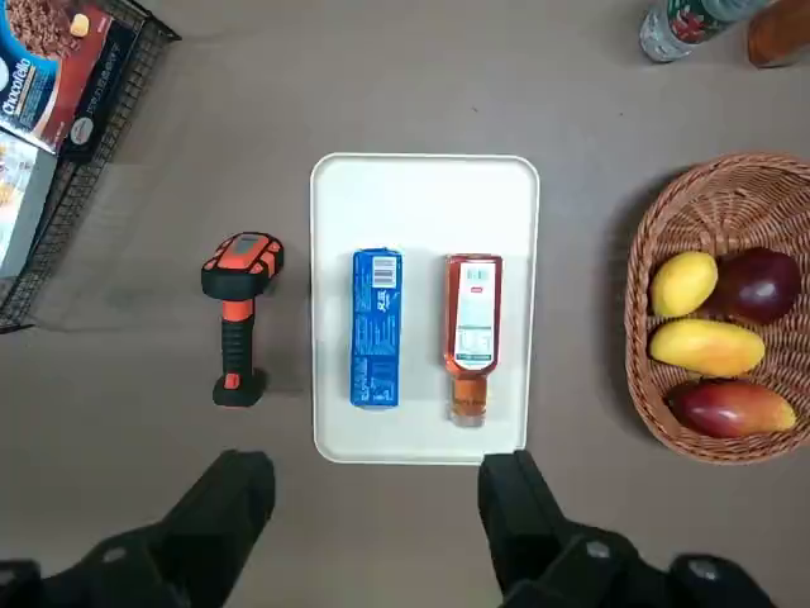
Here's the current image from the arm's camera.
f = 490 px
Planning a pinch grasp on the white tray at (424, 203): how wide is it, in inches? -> 10.7 inches or so.
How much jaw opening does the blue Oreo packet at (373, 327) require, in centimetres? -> Approximately 5.5 centimetres.
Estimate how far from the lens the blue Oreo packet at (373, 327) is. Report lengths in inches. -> I'd say 21.4 inches.
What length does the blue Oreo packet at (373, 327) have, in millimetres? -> About 178 millimetres.
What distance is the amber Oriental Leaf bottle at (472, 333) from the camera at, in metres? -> Close to 0.538 metres.
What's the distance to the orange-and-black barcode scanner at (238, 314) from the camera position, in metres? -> The orange-and-black barcode scanner at (238, 314) sits about 0.517 metres away.
